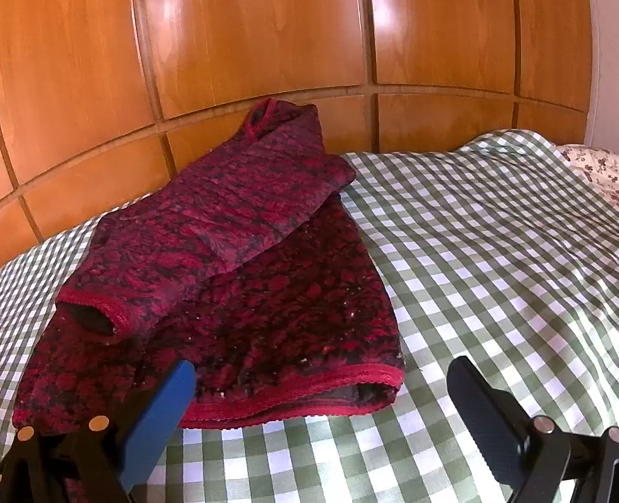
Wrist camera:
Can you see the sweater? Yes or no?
Yes

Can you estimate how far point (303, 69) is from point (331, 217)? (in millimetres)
~306mm

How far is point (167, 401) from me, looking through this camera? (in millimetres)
~83mm

